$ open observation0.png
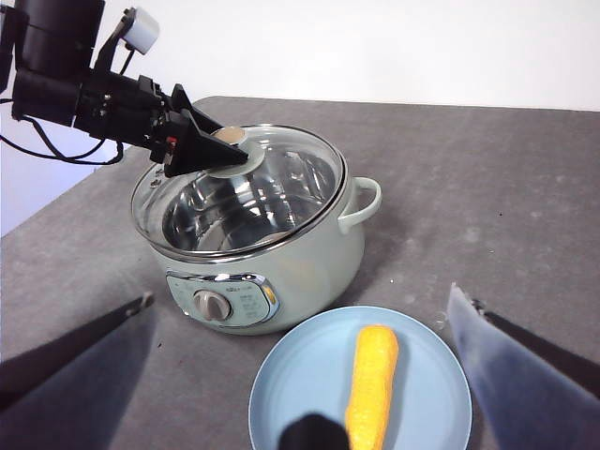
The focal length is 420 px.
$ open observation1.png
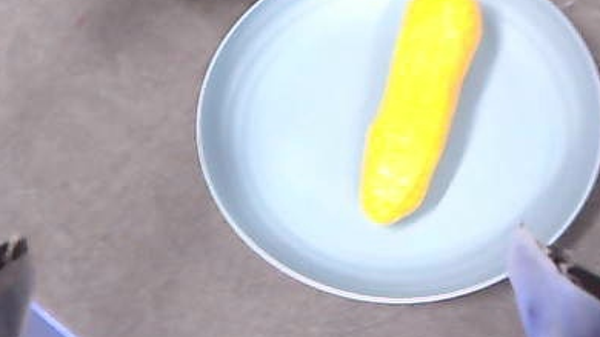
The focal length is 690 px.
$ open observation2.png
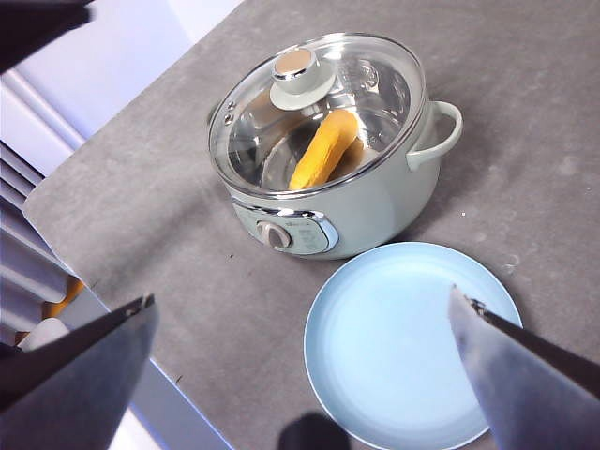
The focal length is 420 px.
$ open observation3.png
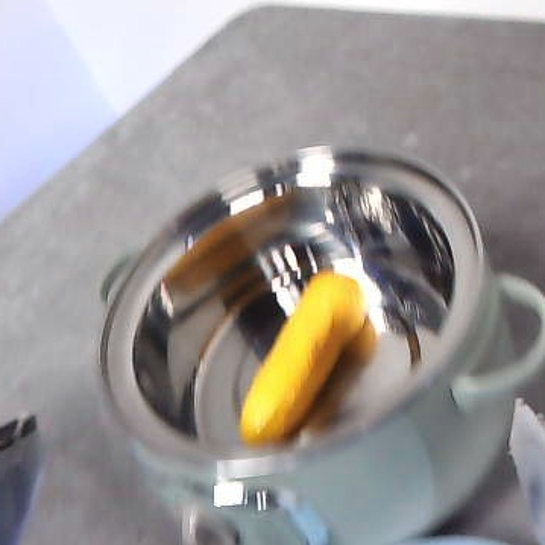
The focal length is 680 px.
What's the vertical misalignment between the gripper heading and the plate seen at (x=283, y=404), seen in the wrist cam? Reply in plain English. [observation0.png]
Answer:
The gripper's vertical error to the plate seen at (x=283, y=404), expressed in its own frame, is 23.9 centimeters down.
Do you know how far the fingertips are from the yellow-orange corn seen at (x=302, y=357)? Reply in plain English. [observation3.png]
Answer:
The distance separating the yellow-orange corn seen at (x=302, y=357) from the fingertips is 29.8 centimeters.
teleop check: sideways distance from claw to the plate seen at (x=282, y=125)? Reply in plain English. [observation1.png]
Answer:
Lining my fingers up with the plate seen at (x=282, y=125) takes a sideways move of 0.3 centimeters to the right.
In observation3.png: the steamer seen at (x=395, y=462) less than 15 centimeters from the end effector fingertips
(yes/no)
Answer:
no
